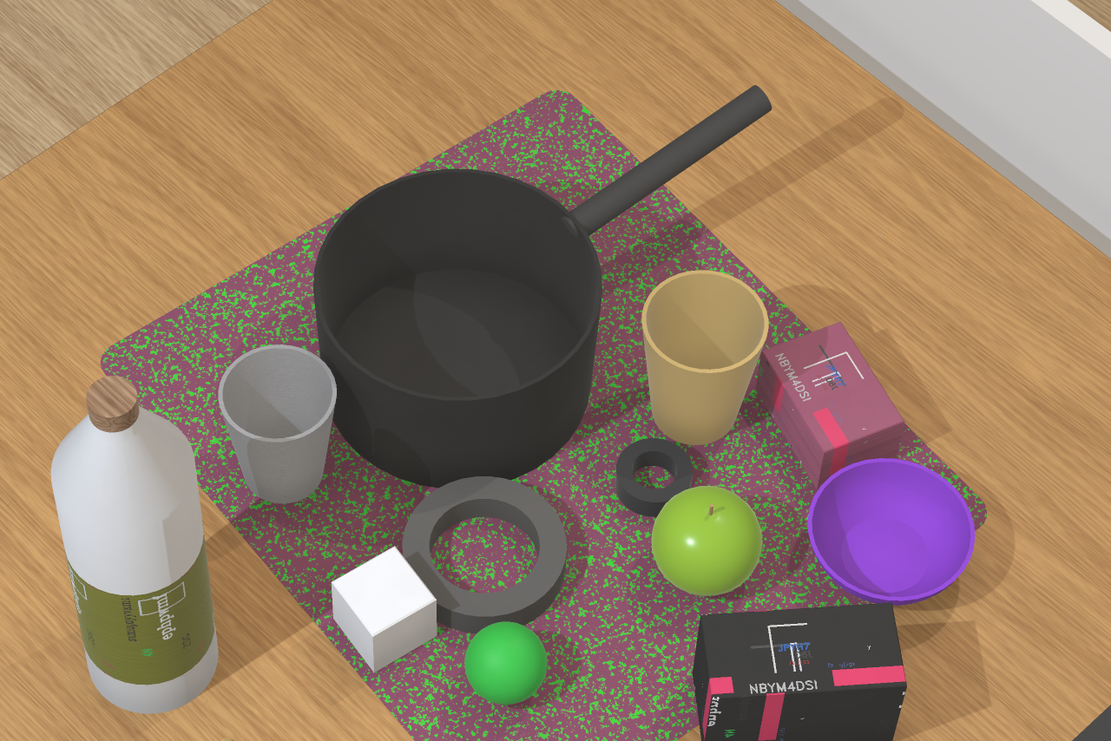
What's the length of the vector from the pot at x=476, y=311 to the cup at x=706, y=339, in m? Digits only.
0.18
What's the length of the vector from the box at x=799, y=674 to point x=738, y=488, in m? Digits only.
0.21
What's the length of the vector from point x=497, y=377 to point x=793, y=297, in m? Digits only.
0.23
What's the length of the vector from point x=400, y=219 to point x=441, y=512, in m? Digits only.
0.22
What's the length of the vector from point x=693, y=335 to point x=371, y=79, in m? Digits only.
0.37
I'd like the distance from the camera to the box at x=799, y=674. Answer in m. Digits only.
1.93
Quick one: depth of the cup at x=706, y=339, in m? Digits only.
2.12
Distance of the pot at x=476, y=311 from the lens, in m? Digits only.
2.18
